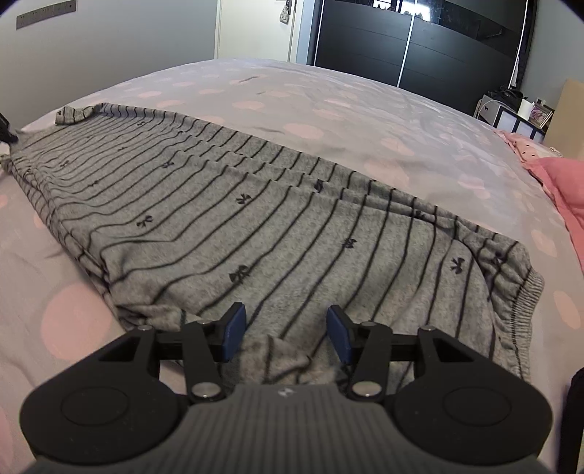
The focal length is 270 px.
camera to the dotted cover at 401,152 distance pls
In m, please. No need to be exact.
0.44
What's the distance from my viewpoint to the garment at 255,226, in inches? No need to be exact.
10
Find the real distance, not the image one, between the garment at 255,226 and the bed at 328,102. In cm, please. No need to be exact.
53
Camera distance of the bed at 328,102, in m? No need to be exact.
0.63
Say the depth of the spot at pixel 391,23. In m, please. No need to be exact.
1.46
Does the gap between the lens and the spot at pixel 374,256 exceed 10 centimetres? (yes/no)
yes
